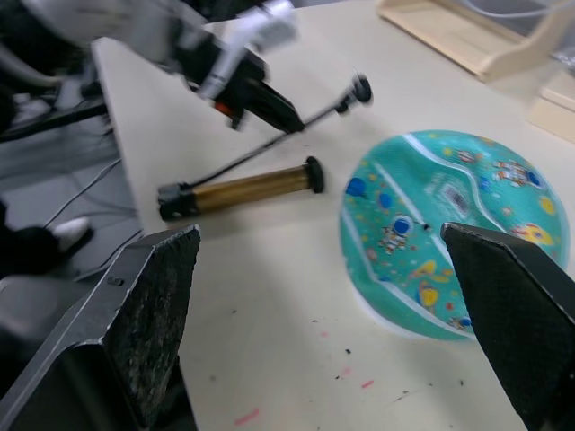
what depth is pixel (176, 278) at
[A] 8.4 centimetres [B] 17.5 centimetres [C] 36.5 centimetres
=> [A] 8.4 centimetres
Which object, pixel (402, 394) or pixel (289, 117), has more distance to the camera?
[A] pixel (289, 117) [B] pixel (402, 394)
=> [A] pixel (289, 117)
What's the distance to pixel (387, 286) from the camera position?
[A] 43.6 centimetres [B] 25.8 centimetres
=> [B] 25.8 centimetres
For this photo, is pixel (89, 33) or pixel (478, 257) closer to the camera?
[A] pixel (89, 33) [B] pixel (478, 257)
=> [B] pixel (478, 257)
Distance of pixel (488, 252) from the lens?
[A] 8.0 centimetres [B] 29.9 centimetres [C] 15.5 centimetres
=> [A] 8.0 centimetres
